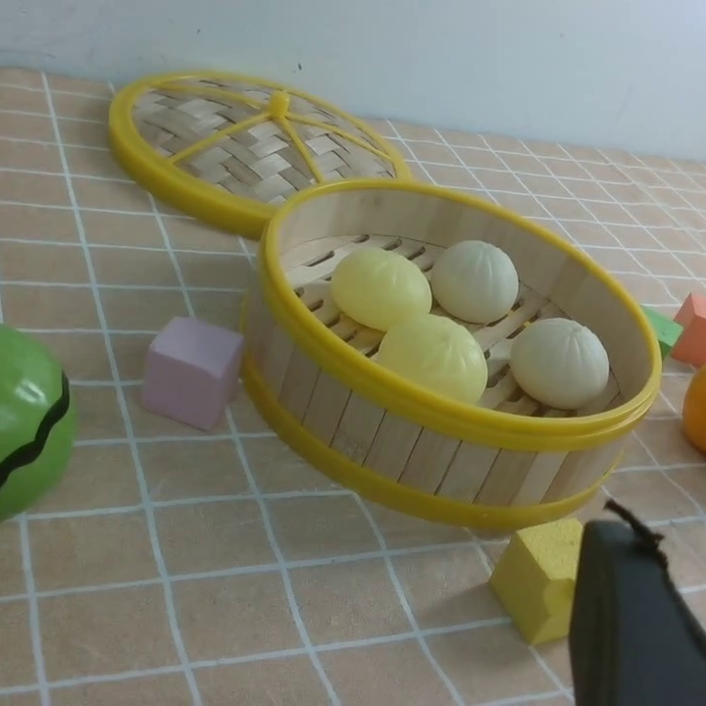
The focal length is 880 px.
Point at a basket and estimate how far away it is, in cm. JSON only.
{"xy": [497, 464], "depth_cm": 39.2}
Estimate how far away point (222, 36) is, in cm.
68.9
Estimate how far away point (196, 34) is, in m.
0.682
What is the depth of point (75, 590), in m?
0.327
